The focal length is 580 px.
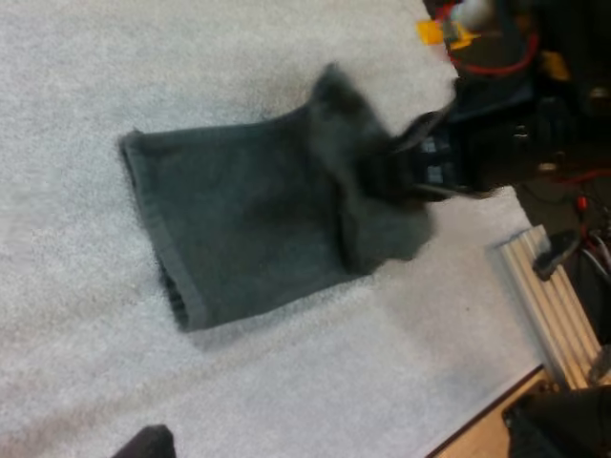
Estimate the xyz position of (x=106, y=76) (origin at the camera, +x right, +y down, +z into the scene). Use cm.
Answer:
(-13.2, -10.2, 36.7)

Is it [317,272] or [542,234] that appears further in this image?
[542,234]

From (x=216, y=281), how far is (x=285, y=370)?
7.7cm

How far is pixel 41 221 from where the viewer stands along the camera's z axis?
32.3 cm

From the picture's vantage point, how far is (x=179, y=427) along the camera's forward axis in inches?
13.42

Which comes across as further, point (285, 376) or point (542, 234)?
point (542, 234)

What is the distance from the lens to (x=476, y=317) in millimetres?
547

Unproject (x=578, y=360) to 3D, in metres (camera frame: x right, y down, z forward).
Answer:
(0.276, 0.128, 0.621)

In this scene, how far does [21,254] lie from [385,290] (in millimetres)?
271

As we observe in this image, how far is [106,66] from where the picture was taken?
36.9 cm

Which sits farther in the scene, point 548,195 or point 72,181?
point 548,195

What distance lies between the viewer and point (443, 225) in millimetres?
553

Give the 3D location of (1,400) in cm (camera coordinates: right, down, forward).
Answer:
(-15.8, 8.0, 29.2)

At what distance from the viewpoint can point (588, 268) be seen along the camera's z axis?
709 mm

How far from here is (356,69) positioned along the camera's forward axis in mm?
521

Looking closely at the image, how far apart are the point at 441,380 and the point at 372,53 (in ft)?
0.986

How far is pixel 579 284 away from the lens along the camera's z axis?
69.1cm

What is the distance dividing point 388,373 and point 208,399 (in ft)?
0.512

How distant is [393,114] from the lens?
538mm

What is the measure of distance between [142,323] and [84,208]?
0.075 meters

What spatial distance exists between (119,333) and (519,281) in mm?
414
